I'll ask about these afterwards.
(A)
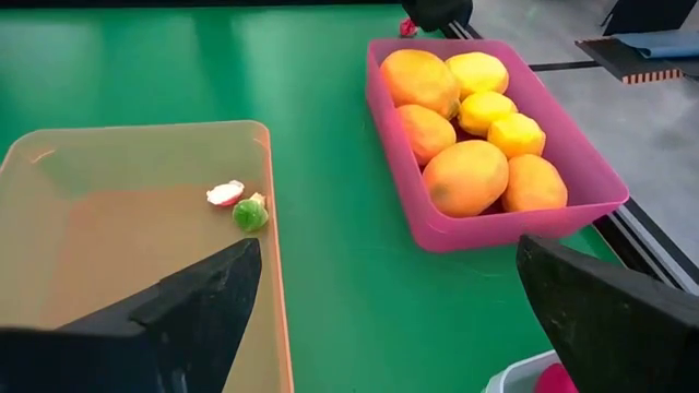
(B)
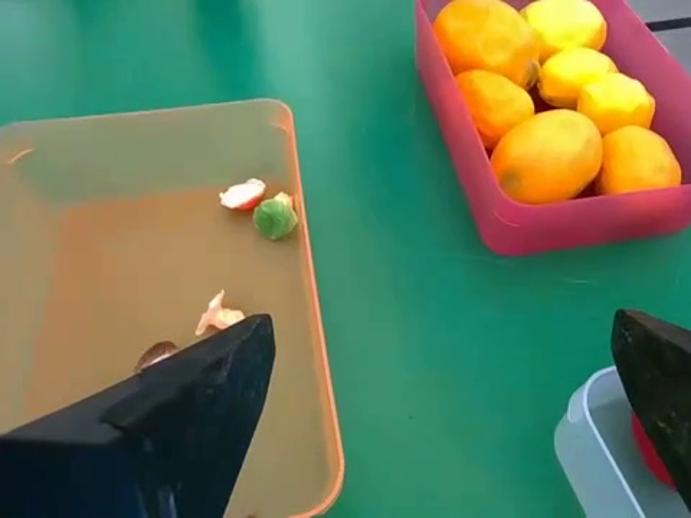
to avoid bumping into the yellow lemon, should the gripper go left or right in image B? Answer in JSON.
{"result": "left"}

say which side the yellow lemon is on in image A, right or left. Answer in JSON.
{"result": "right"}

